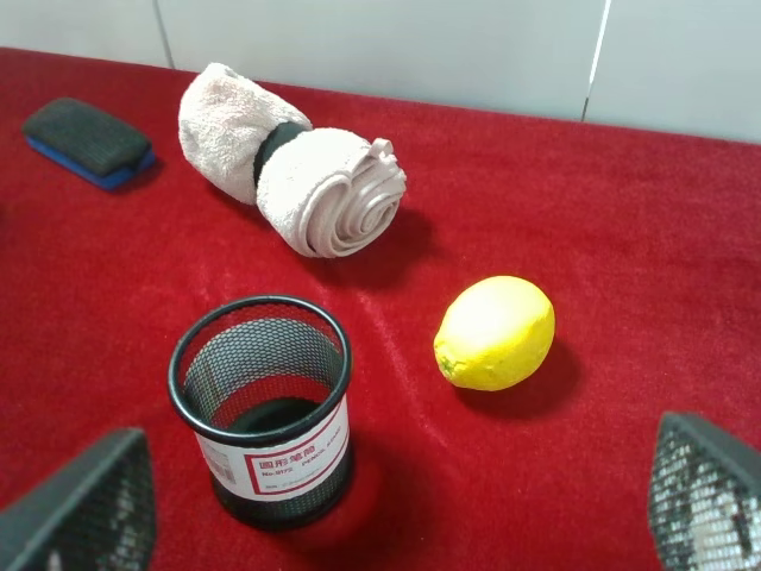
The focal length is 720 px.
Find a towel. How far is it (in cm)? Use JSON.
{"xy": [328, 187], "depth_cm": 46.9}
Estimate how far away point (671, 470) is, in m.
0.110
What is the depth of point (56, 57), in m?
0.734
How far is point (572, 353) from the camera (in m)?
0.474
